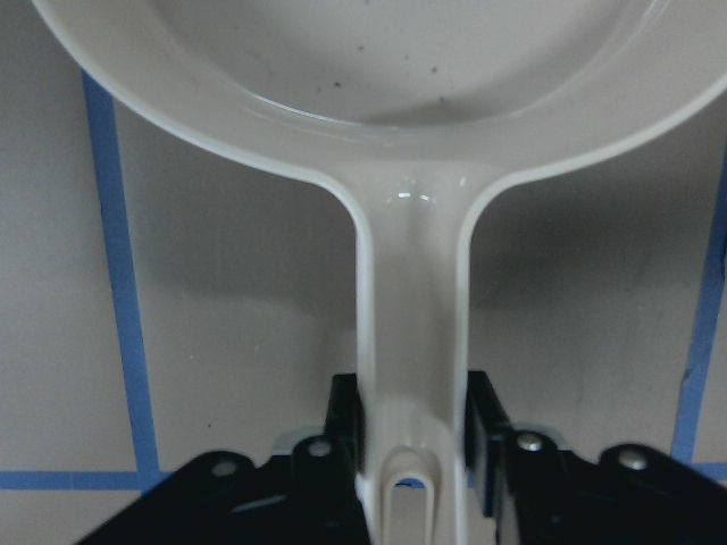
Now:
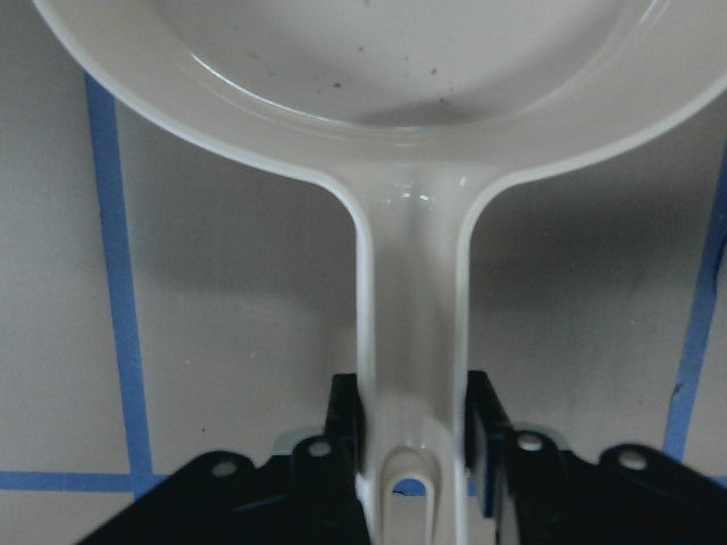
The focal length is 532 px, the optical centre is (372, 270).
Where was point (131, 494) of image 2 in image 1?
[138, 491]
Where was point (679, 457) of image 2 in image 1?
[690, 444]
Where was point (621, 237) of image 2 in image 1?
[627, 221]
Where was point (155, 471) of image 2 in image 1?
[161, 468]
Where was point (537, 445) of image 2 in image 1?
on the gripper
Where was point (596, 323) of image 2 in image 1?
[603, 308]
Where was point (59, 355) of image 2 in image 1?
[63, 353]
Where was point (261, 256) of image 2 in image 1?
[263, 248]
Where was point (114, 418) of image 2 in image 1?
[119, 415]
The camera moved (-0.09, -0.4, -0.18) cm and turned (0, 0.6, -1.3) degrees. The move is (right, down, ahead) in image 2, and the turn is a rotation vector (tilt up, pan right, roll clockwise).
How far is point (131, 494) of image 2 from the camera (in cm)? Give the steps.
Match in image 1: (138, 491)
Lens distortion: small
Corrected for the turn = (138, 491) rotated by (0, -0.6, 1.3) degrees = (126, 487)
Shift in y = 487 - 494 = -7 px, too small to triangulate
Depth ≈ 23.8 cm
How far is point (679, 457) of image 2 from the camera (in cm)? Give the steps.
Match in image 1: (690, 444)
Lens distortion: small
Corrected for the turn = (690, 444) rotated by (0, -0.6, 1.3) degrees = (678, 450)
Shift in y = 450 - 457 = -7 px, too small to triangulate
Depth ≈ 23.9 cm
